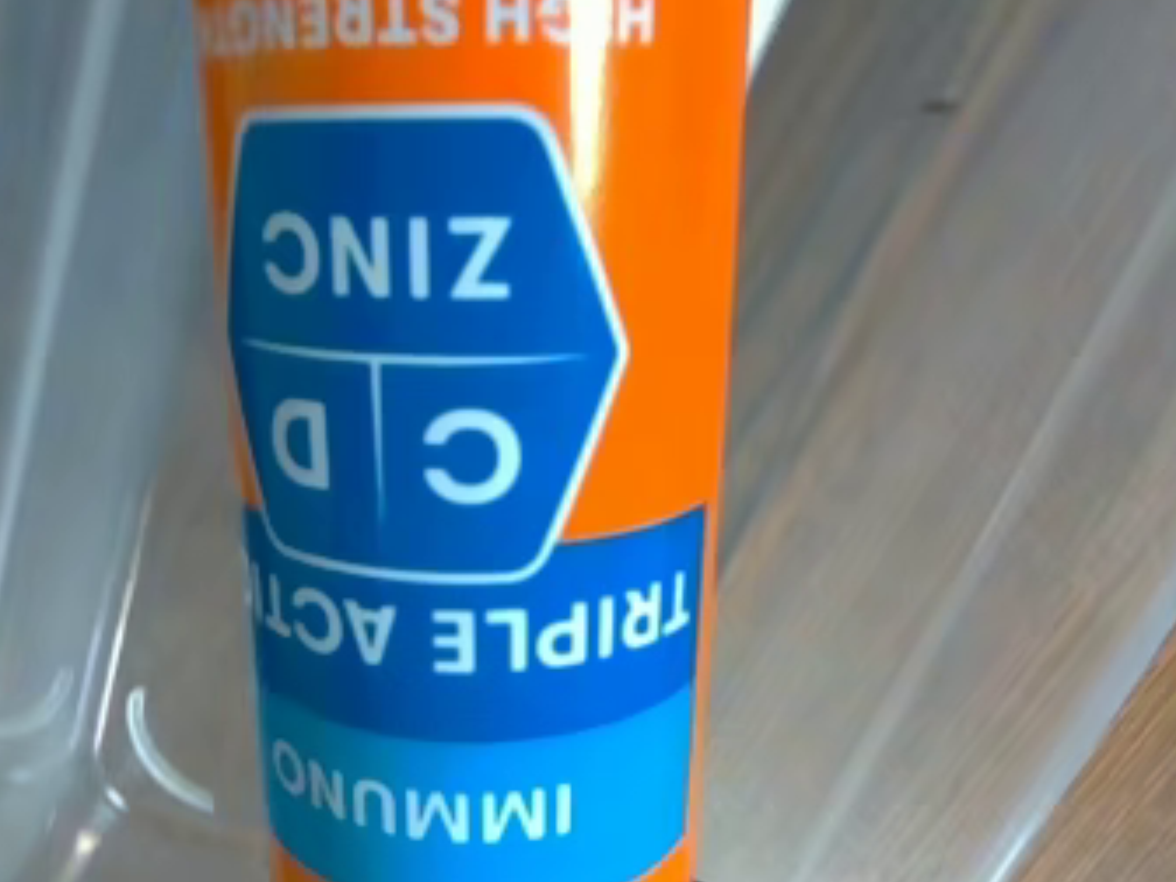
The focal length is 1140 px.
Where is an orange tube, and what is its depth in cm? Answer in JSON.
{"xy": [474, 61], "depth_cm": 5.6}
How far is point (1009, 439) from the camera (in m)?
0.21
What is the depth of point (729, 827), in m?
0.25
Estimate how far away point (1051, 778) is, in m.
0.24
